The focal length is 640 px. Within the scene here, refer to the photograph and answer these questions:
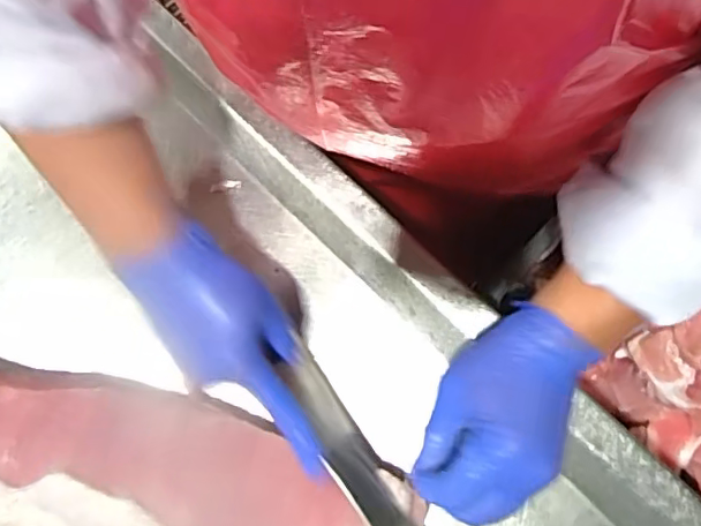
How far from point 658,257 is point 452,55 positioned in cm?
16.9

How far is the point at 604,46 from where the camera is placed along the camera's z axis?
0.247 m

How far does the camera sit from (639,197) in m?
0.355

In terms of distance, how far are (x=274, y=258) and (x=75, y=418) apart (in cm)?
17.9

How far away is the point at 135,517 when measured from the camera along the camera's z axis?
425 millimetres

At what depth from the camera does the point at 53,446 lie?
1.433ft

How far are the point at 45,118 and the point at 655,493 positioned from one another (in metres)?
0.454

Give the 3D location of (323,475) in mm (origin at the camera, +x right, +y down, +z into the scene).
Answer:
(-17, 136, 432)

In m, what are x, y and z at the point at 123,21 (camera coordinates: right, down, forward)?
(-0.139, -0.149, 0.384)

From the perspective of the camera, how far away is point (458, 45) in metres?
0.271

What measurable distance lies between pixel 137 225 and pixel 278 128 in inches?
6.15

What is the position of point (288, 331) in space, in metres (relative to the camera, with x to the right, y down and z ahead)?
(-0.043, 0.046, 0.462)

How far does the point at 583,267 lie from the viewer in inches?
14.64

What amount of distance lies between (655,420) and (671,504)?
0.179 m

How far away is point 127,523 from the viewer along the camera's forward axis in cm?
42.8

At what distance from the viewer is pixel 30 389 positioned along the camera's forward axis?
0.458 m

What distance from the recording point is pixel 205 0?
306 mm

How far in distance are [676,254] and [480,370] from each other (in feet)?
0.427
